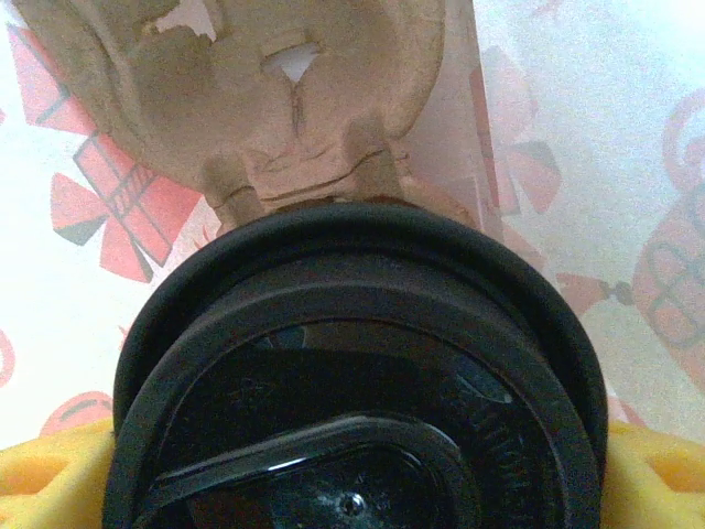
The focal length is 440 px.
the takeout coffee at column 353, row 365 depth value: 2.6 in
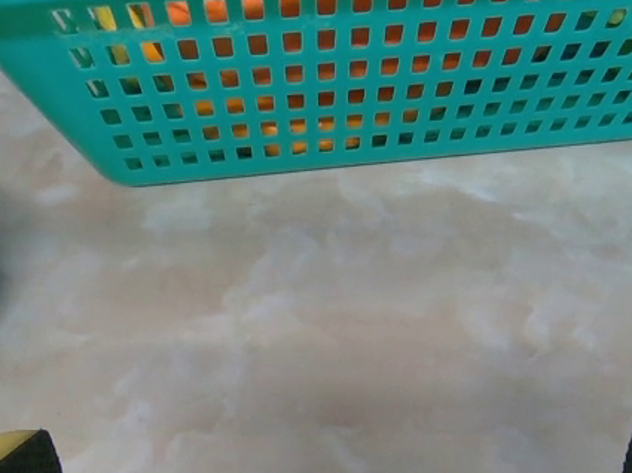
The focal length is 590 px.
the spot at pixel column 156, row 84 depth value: 7.5 in
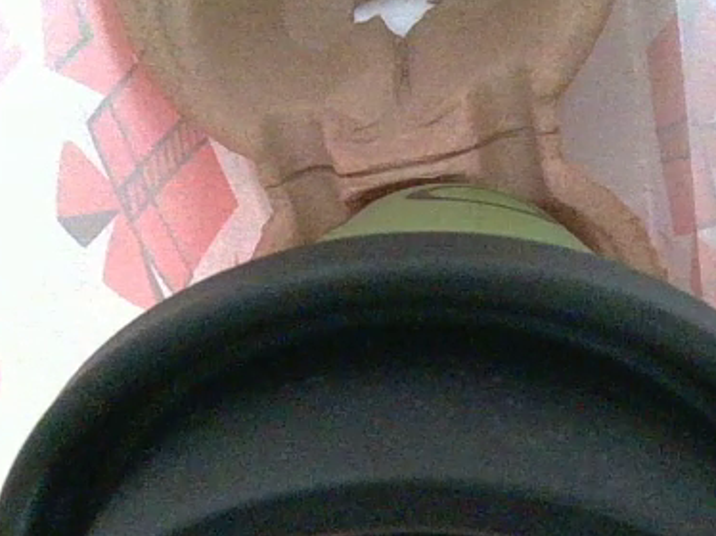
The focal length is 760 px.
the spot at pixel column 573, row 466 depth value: 2.4 in
